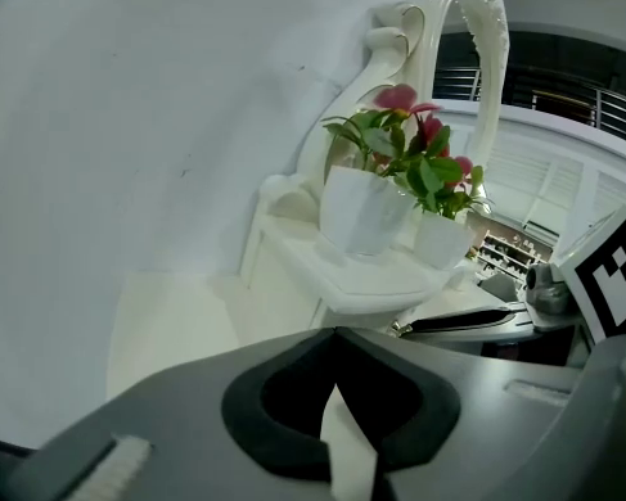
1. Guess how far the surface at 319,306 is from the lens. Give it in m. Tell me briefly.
Seen from the camera, the surface at 319,306 lies at a depth of 0.117 m.
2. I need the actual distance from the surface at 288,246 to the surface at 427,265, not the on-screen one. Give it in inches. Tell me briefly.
The 3D distance between the surface at 288,246 and the surface at 427,265 comes to 7.4 in.
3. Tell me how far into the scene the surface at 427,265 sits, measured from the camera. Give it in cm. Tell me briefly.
In this image, the depth of the surface at 427,265 is roughly 22.6 cm.
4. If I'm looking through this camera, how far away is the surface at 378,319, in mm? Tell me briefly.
Seen from the camera, the surface at 378,319 lies at a depth of 149 mm.
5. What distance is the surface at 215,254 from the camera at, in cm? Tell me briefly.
The range from the camera to the surface at 215,254 is 20.4 cm.
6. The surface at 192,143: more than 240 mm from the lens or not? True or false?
false
